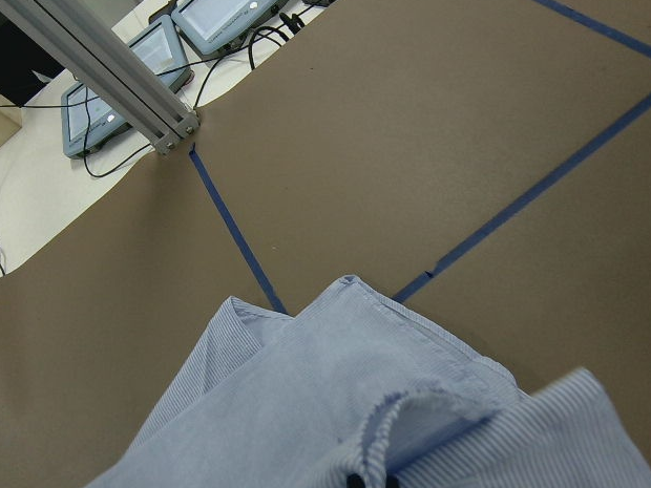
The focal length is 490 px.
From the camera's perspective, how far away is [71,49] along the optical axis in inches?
20.24

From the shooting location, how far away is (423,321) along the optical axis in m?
0.387

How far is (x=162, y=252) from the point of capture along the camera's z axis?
568 millimetres

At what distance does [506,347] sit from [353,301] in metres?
0.129

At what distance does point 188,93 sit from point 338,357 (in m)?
0.671

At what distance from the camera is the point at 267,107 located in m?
0.606

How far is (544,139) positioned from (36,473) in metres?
0.589

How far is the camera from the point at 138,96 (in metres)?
0.578

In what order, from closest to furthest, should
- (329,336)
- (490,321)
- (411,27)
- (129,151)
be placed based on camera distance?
(490,321) → (329,336) → (411,27) → (129,151)

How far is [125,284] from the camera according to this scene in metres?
0.570

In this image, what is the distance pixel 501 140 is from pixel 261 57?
0.541 metres

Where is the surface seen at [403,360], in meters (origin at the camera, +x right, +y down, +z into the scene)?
(0.059, 0.088, 0.367)

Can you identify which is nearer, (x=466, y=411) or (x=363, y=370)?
(x=466, y=411)

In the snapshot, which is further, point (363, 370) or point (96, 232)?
point (96, 232)

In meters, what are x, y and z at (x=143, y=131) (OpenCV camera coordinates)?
(-0.228, -0.140, 0.609)

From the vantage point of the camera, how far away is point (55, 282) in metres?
0.631

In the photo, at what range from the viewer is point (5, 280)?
684mm

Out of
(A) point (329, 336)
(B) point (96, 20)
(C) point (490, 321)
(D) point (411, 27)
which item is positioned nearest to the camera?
(C) point (490, 321)

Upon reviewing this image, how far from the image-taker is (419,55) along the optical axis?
0.531 m

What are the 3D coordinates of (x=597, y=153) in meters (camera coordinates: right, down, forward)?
(0.222, -0.073, 0.392)

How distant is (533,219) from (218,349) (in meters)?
0.302

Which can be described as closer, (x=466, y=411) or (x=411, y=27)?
(x=466, y=411)

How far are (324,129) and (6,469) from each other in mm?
501
